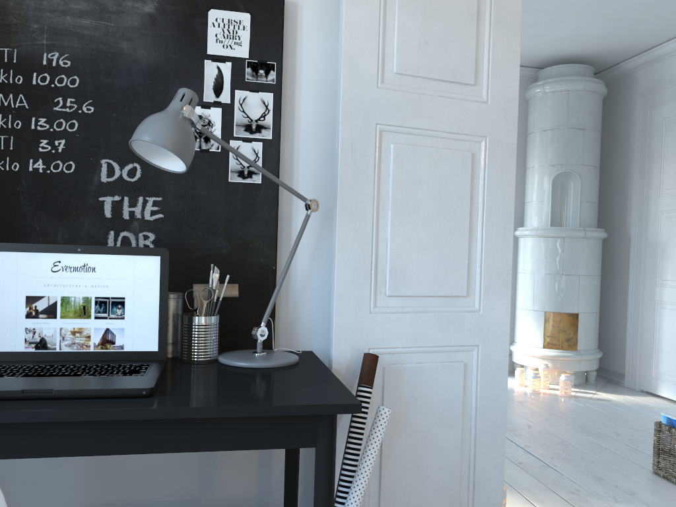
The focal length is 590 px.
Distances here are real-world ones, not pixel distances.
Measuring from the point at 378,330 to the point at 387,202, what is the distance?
0.41 metres

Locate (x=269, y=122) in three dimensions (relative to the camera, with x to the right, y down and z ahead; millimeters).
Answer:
(-223, -458, 1891)

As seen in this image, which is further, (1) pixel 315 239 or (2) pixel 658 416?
(2) pixel 658 416

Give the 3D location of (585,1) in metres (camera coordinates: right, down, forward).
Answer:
(1.66, -1.77, 3.94)

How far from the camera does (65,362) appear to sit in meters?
1.46

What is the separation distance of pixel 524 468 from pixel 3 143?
8.89 ft

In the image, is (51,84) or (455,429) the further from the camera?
(455,429)

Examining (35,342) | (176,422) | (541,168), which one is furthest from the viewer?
(541,168)

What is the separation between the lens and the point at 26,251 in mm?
1451

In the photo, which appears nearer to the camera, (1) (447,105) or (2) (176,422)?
(2) (176,422)

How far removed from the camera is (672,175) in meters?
4.57

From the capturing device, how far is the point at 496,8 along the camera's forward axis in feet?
6.58

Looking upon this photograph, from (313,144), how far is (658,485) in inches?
92.6

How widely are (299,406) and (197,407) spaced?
0.67ft

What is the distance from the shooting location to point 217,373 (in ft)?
4.85

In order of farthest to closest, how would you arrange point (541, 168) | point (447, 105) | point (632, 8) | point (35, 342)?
1. point (541, 168)
2. point (632, 8)
3. point (447, 105)
4. point (35, 342)

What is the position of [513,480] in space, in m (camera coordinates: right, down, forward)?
(0.85, 1.05, 2.83)

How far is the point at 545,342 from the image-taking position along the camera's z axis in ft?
16.3

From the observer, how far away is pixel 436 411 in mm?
1971

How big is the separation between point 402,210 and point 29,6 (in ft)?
4.20

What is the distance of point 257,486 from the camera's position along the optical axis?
6.47 ft

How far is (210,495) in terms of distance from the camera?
1.94m

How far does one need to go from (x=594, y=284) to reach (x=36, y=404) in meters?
4.70
